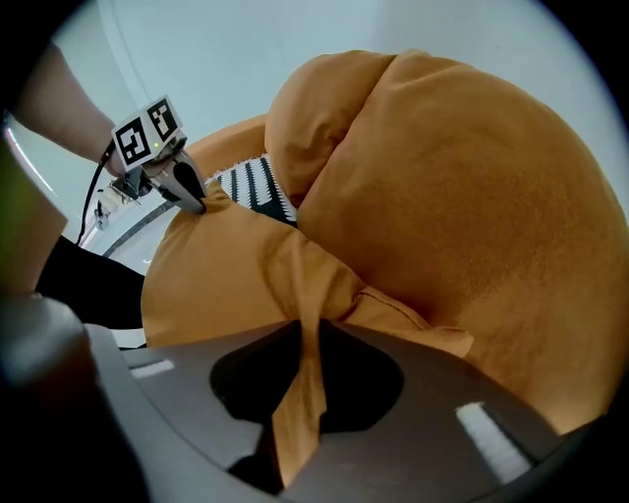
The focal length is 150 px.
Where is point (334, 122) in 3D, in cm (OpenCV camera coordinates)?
(3.6, -22.1, 20.8)

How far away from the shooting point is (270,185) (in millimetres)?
464

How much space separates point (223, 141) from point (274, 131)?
32.6 cm

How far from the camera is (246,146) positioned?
536 mm

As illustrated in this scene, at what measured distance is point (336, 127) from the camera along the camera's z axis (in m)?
0.21

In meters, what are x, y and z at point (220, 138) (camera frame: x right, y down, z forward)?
(-0.398, -0.482, 0.483)

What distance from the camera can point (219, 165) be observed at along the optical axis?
55.0 cm

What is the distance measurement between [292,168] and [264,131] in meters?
0.39

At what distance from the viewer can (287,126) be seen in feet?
0.95

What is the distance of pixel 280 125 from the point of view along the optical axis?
12.49 inches

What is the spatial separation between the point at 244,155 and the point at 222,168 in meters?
0.12

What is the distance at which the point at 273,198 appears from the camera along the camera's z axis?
427 millimetres

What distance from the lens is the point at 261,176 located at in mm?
499

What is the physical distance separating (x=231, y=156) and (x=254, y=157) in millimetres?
101

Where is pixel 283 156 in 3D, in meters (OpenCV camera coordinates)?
(-0.073, -0.227, 0.321)

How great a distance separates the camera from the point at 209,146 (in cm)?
47.9
